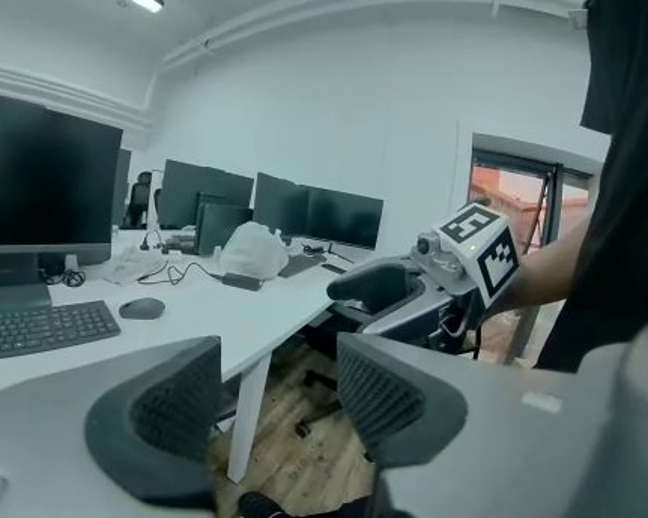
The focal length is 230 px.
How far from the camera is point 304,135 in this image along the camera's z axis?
177.3cm

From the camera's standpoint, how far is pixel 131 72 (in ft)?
5.460

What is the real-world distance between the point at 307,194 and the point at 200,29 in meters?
2.864

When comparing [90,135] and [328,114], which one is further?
[328,114]

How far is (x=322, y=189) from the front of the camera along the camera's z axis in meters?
1.523

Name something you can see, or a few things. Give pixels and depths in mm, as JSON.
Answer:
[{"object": "desk leg", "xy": [248, 421], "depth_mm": 598}]

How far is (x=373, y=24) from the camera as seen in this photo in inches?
55.81

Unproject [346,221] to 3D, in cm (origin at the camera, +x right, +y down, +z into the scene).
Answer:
(16.0, -25.9, 157.4)

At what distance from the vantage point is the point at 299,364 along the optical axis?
61.09 inches

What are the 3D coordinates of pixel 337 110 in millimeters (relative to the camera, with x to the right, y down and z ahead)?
(150, -1221, 1648)

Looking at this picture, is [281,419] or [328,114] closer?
[281,419]

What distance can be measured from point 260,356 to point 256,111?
229.2 cm

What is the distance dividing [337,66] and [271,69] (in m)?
0.751

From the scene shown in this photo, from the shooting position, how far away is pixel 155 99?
2.184 metres

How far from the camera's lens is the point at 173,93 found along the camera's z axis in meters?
2.377

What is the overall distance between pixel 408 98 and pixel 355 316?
5.288 ft

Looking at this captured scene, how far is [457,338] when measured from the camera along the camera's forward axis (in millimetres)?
236

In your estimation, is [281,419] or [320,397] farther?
[320,397]
